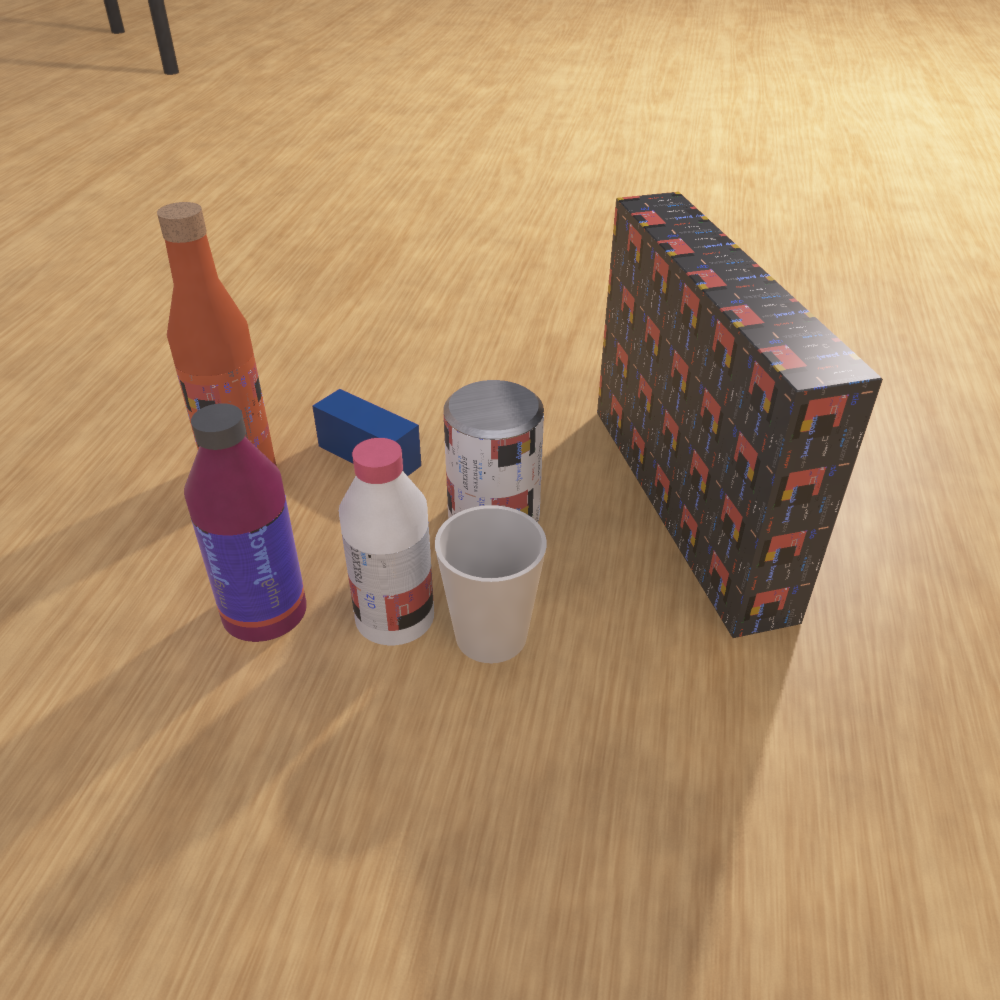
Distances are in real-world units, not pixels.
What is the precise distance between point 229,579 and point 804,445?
1.213 ft

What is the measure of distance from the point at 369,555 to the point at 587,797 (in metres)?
0.199

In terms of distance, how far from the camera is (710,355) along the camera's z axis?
583mm

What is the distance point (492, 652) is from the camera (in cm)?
59.5

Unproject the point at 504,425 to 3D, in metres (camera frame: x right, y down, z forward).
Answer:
(0.003, -0.053, 0.628)

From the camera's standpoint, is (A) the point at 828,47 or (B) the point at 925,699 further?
(A) the point at 828,47

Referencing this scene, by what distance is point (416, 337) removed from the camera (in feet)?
3.081

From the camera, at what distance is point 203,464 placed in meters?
0.538

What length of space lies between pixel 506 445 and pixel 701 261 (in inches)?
7.29

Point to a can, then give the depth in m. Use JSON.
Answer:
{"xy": [494, 447], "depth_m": 0.628}

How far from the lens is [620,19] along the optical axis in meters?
2.053

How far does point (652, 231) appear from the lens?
2.130 feet

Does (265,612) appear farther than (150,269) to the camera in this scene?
No

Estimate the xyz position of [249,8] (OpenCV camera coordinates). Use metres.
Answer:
(-0.602, -1.182, 2.129)

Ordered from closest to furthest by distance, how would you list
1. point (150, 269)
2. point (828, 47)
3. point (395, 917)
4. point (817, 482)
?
point (395, 917), point (817, 482), point (150, 269), point (828, 47)

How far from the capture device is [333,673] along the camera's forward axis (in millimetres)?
597

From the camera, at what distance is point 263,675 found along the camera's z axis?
59.6cm

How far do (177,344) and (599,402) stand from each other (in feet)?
1.214

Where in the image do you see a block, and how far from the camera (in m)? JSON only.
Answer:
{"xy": [362, 423], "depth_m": 0.743}
